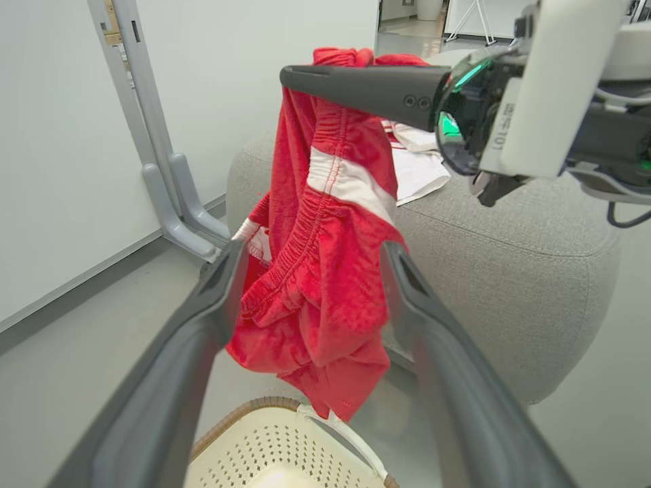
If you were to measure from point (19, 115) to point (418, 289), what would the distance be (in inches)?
26.11

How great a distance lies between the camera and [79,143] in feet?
1.81

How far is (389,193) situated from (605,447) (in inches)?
24.01

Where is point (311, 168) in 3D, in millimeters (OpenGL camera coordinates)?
(-7, 39, -170)

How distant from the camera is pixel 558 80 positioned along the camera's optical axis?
106mm

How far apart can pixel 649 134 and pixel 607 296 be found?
1.083 feet

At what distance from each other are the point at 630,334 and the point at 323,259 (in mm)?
806

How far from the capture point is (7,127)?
0.46m

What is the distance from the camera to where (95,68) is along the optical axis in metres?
0.53

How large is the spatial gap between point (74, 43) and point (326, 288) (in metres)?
0.63

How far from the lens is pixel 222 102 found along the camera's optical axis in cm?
78.0

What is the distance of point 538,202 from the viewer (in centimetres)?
37.8

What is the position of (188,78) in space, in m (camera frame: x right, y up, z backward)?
(-0.294, 0.359, -0.682)

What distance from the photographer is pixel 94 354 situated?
0.59 metres

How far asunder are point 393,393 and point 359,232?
0.48 meters

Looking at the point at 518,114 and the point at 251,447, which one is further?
the point at 251,447

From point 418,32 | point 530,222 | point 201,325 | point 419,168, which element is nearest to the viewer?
point 201,325

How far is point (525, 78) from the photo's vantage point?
108 mm

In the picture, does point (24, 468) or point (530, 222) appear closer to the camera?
point (530, 222)

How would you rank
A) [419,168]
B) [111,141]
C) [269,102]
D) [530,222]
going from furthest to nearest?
[269,102], [111,141], [419,168], [530,222]

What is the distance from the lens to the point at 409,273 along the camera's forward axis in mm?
93

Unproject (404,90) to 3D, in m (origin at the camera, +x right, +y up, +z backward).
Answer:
(0.034, 0.065, -0.139)
